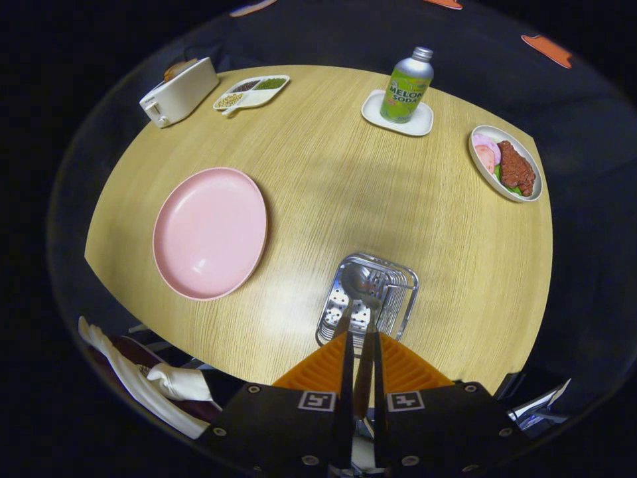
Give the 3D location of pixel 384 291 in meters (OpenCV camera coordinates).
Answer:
(0.084, 0.078, 0.265)

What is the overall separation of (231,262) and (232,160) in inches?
8.11

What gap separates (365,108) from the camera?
35.1cm

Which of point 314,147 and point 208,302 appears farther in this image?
point 314,147

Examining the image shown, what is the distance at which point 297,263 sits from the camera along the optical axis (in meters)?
0.29

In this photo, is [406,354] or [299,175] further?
[299,175]

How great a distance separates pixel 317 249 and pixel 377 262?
83 mm

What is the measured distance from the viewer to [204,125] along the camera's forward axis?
382 mm

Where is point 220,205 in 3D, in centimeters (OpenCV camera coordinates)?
(-15.8, -6.1, 31.9)

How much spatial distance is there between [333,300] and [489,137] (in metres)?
0.48

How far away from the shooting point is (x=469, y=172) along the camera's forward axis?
30.8 centimetres

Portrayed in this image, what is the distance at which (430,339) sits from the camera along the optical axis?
250mm

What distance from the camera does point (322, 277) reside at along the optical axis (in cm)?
28.8

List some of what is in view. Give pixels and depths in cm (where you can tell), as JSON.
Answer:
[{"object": "wooden table", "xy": [333, 172], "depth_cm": 32.6}, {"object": "toaster", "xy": [179, 93]}]

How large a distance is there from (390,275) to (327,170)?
0.20 metres

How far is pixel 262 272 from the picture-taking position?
0.29 metres

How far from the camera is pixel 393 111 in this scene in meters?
0.31

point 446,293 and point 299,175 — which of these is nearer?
point 446,293
